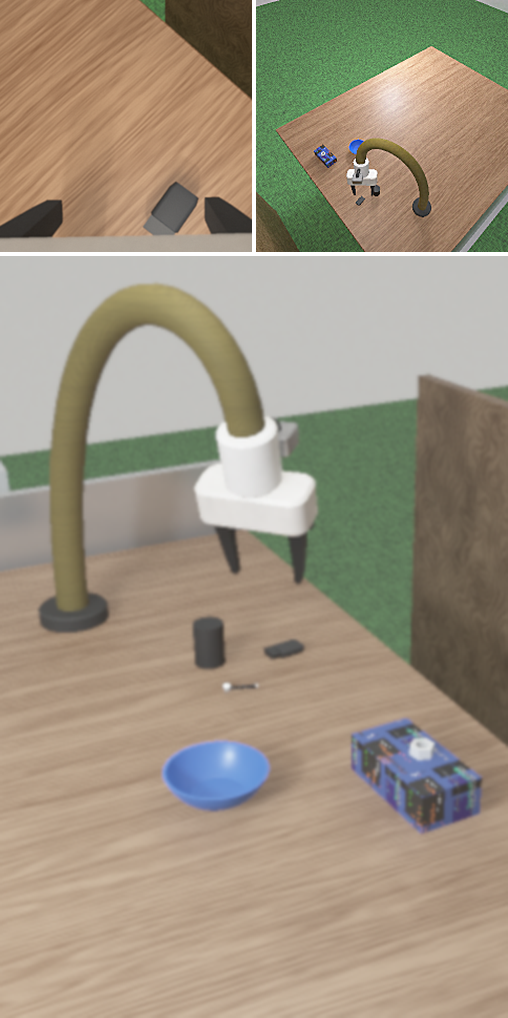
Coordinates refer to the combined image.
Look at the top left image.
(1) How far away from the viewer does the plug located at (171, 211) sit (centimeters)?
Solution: ~22 cm
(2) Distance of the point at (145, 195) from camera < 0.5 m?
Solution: Yes
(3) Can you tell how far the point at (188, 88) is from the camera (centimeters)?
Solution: ~26 cm
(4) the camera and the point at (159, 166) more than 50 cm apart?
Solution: No
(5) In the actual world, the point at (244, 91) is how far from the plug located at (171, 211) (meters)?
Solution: ~0.79 m
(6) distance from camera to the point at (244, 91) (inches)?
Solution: ~36 in
